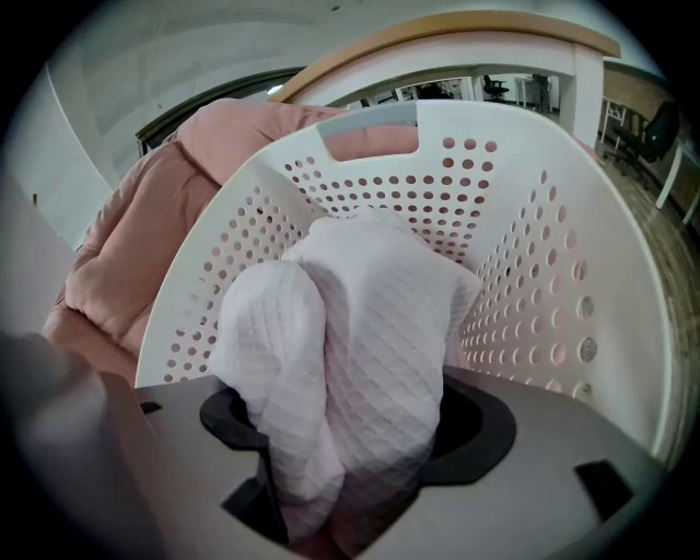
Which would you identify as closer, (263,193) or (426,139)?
(426,139)

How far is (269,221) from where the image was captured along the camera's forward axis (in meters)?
0.168

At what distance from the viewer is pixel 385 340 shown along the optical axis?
71 mm

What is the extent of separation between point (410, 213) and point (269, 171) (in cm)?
15.9

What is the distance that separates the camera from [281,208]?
6.88 inches

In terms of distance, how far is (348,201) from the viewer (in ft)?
0.569

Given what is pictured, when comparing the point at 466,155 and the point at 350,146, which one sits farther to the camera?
the point at 350,146

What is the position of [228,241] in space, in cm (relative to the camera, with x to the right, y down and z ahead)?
(-11.7, -3.8, 13.3)

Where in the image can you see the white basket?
(525,219)

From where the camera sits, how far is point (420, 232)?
0.174m

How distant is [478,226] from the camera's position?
0.137 meters

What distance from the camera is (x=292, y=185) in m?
0.170

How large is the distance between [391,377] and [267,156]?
21.5cm

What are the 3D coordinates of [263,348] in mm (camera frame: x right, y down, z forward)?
(-43, 32, 71)

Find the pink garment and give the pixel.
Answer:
[351, 317]

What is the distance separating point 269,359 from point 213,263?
11.5 cm

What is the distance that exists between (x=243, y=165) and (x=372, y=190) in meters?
0.135

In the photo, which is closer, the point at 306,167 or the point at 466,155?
the point at 466,155

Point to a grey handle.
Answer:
(366, 118)

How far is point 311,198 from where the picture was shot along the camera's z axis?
0.184 metres
